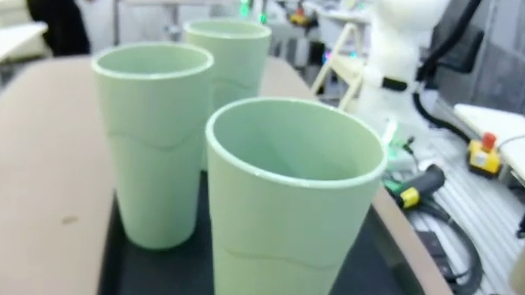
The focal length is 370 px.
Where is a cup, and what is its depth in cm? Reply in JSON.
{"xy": [297, 166], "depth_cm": 21.7}
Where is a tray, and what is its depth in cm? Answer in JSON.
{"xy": [163, 286], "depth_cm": 29.3}
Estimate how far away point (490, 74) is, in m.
2.59
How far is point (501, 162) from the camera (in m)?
0.74
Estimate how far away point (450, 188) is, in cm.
69.9
